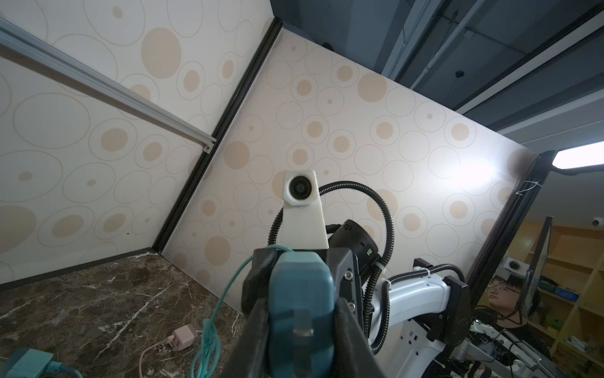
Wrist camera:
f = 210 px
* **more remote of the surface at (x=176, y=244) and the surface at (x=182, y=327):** The surface at (x=176, y=244)
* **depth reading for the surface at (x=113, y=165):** 53.1 cm
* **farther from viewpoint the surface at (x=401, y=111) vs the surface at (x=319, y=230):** The surface at (x=401, y=111)
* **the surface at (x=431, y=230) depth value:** 73.0 cm
